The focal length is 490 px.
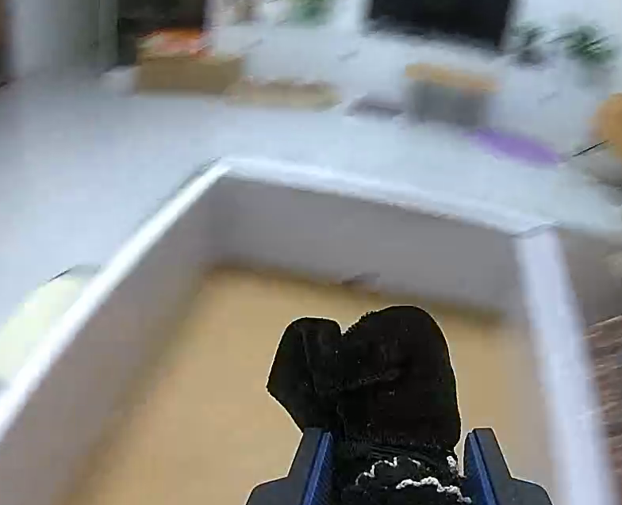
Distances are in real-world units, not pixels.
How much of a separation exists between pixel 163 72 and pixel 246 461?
3.045 meters

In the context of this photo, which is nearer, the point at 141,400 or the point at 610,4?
the point at 141,400

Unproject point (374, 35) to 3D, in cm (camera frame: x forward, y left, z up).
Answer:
(275.7, -33.3, 133.0)

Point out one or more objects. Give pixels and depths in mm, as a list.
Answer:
- tan floor (216,405): 350 mm

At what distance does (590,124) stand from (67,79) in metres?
3.671

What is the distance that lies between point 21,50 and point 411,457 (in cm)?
433.1

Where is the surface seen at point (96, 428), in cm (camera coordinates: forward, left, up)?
(31.5, 16.0, -12.0)

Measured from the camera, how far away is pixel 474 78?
245.7 centimetres

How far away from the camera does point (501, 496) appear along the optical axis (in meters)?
0.082

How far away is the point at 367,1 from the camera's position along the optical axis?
278.4 cm

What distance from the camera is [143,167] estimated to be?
7.032 feet

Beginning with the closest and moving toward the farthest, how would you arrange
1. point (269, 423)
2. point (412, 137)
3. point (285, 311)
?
point (269, 423), point (285, 311), point (412, 137)

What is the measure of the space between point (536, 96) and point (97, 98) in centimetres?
275.7

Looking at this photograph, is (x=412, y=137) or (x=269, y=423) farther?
(x=412, y=137)

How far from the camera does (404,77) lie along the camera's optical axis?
8.968 ft

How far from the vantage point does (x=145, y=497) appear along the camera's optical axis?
280mm

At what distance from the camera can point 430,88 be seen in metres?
2.658

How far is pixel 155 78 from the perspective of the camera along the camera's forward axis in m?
2.931
